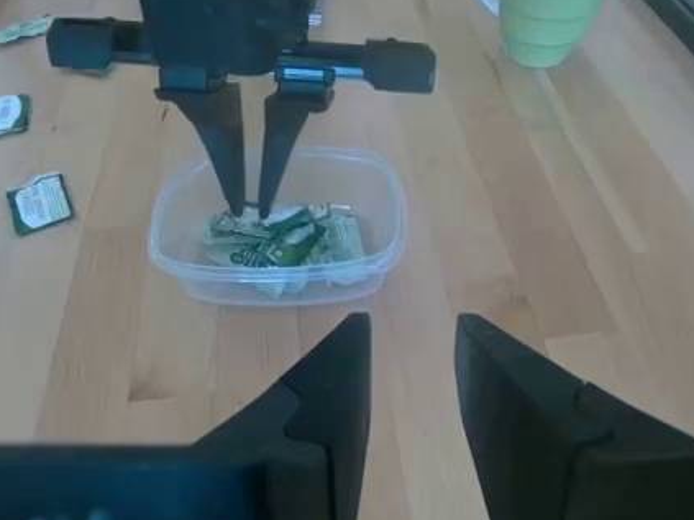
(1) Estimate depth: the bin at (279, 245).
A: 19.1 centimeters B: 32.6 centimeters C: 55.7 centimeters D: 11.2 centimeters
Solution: B
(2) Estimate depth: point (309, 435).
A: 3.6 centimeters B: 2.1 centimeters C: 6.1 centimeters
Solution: C
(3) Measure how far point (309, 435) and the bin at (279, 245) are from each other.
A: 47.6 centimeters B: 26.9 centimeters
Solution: B
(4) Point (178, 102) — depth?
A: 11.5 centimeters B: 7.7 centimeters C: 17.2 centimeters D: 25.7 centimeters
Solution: D
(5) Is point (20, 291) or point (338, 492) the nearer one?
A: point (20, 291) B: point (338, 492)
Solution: B
